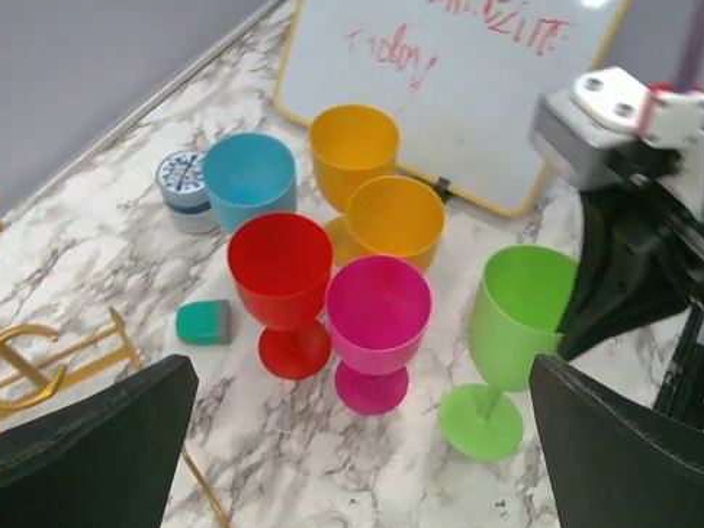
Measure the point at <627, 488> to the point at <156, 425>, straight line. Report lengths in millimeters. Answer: 96 millimeters.
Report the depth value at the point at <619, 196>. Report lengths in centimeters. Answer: 26.7 centimeters.
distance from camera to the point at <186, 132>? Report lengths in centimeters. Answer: 75.7 centimeters.
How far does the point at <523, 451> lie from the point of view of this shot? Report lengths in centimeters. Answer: 53.6 centimeters.
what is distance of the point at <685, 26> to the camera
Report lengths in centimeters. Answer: 66.7 centimeters.
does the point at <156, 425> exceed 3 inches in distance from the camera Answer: Yes.
